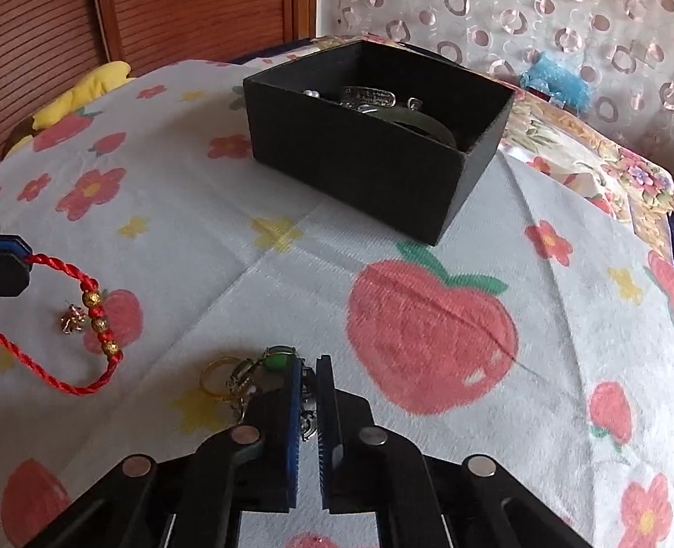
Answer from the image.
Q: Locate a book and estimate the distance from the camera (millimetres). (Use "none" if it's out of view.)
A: none
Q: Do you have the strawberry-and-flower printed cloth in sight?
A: yes
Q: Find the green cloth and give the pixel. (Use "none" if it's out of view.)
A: none
